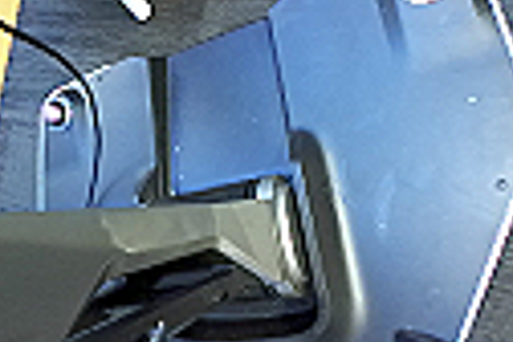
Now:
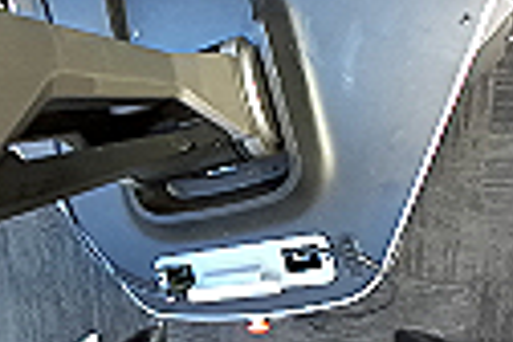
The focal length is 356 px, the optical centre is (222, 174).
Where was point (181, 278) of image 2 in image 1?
out of view
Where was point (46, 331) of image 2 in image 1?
out of view
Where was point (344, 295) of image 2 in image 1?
out of view
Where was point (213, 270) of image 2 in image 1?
out of view
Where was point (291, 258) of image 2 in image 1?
out of view
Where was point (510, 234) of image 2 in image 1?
out of view
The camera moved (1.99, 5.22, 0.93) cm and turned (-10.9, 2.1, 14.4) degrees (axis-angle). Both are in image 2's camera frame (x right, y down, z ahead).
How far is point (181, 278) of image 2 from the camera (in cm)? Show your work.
Same point in image 1: out of view, so can't triangulate
Depth ≈ 44.3 cm
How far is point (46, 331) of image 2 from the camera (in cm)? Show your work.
Same point in image 1: out of view, so can't triangulate
Depth ≈ 97.2 cm
